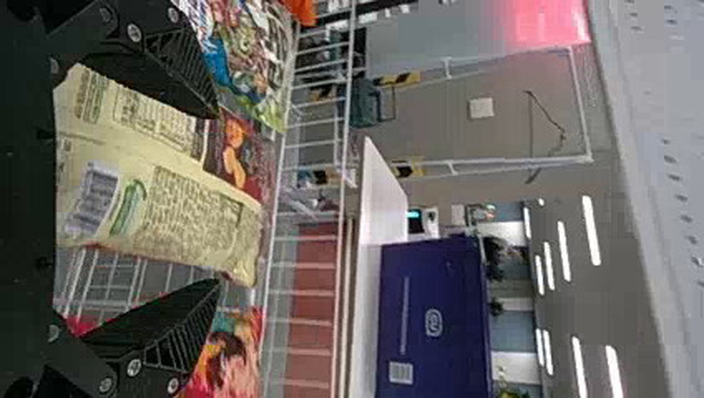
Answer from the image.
Question: Compare the spot at (x=396, y=251) with the spot at (x=460, y=27): which one is closer to the camera? Use a full sentence.
Answer: Measured from the camera, the closer of the spot at (x=396, y=251) and the spot at (x=460, y=27) is the spot at (x=396, y=251).

Question: Need depth of the spot at (x=477, y=174) from the camera. Use centimeters. Use a full sentence.
Answer: The camera is separated from the spot at (x=477, y=174) by 226 cm.

Question: From this vantage point, how far off is the spot at (x=535, y=50), in centimeters? Use a full sentence.
Answer: The distance between the lens and the spot at (x=535, y=50) is 215 cm.

Question: Give me the depth of the spot at (x=550, y=191). Use centimeters. Use a full sentence.
Answer: The z-distance from the camera to the spot at (x=550, y=191) is 220 cm.

Question: What's the camera depth reading for the spot at (x=495, y=43), in centimeters? Use a full sentence.
Answer: Measured from the camera, the spot at (x=495, y=43) is 221 cm away.

Question: At what distance from the camera does the spot at (x=543, y=67) appear, in centimeters? Tell me briefly.
Answer: The spot at (x=543, y=67) is at a depth of 210 cm.

